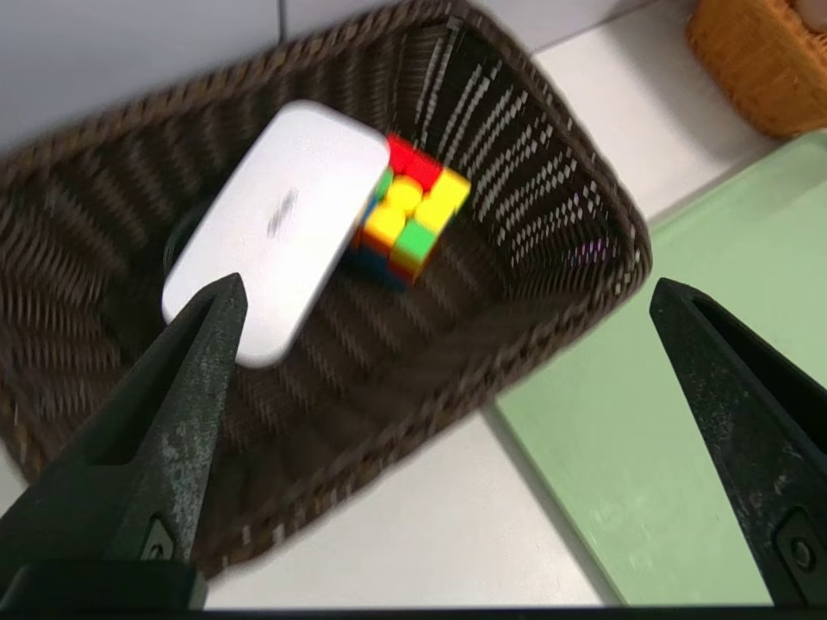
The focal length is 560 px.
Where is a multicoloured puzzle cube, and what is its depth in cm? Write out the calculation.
Location: (422, 190)
Opposite edges: (365, 268), (432, 160)
Apparent size = √((432 − 365)² + (268 − 160)²) = 127 px
Actual size ≈ 7.4 cm
Depth = focal length × actual size / apparent size = 560 × 7.4 / 127 = 32.6 cm
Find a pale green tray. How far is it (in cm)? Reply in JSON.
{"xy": [797, 244], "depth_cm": 43.1}
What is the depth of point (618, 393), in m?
0.369
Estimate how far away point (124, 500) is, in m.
0.067
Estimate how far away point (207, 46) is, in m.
0.252
